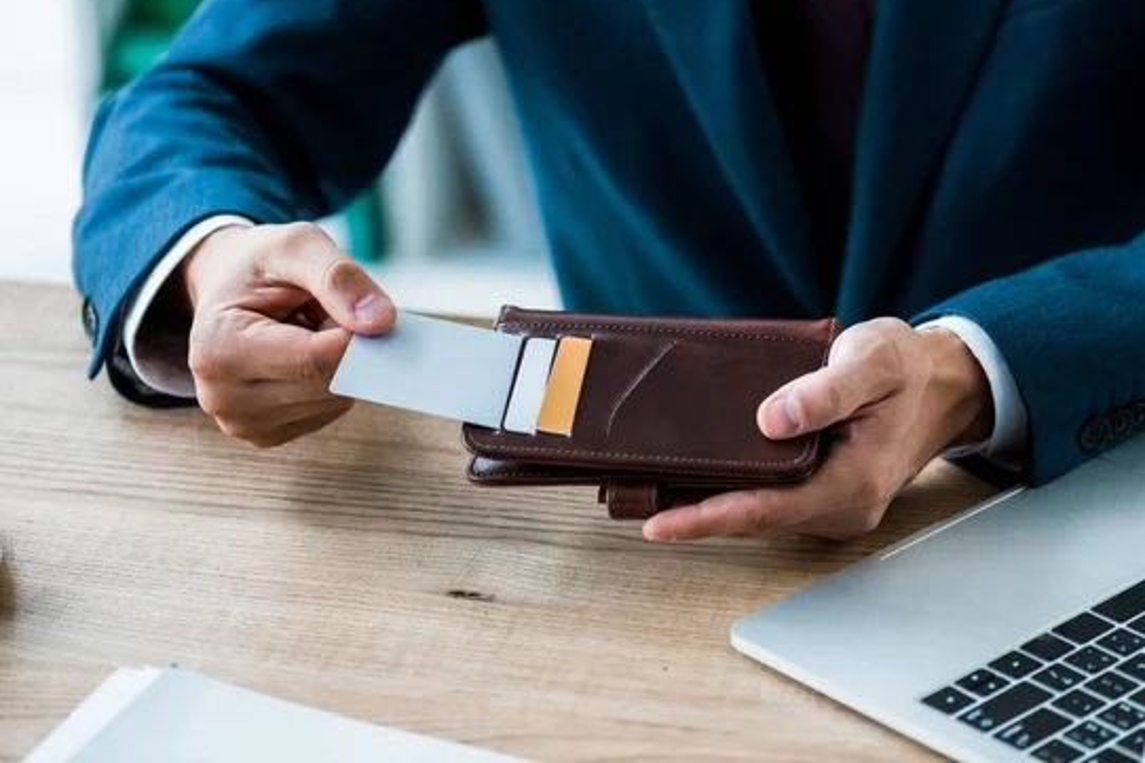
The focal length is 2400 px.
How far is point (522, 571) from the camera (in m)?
1.043
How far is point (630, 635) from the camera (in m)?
0.999
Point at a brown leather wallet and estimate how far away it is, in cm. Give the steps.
Position in the image: (662, 408)
Edges: (463, 442), (827, 358)
Span in the image = sqrt((827 - 463)^2 + (442 - 358)^2) = 374 px
Real span: about 15.9 cm
Distance from the camera = focal length * real span / span in the image = 2400 * 15.9 / 374 = 102.0 cm
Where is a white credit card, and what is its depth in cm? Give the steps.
Position in the image: (434, 370)
Edges: (339, 366), (514, 373)
Span in the image = sqrt((514 - 339)^2 + (373 - 366)^2) = 175 px
Real span: about 7.7 cm
Distance from the camera = focal length * real span / span in the image = 2400 * 7.7 / 175 = 105.6 cm
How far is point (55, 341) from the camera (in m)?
1.258
